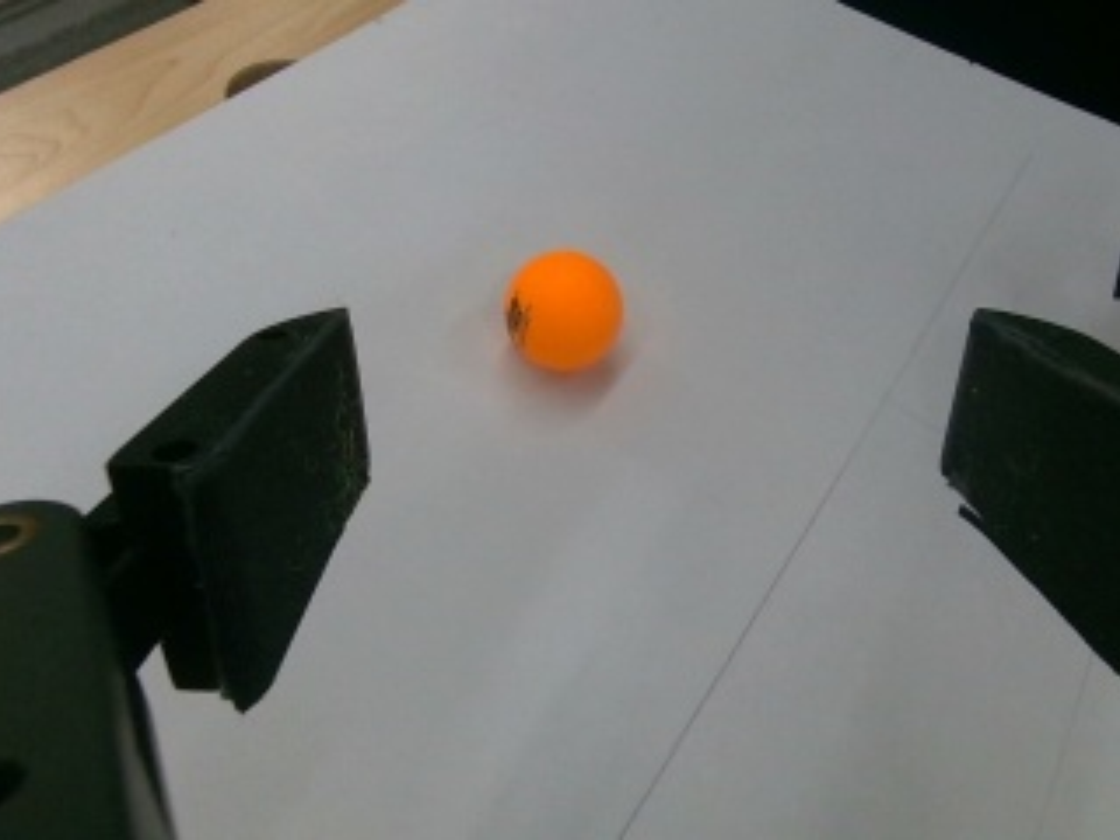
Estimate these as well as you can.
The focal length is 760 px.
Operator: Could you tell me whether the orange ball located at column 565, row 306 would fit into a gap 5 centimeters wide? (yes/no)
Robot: Yes.
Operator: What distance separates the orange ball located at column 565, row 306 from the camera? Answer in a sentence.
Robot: The camera sees the orange ball located at column 565, row 306 at a depth of 24 centimeters.
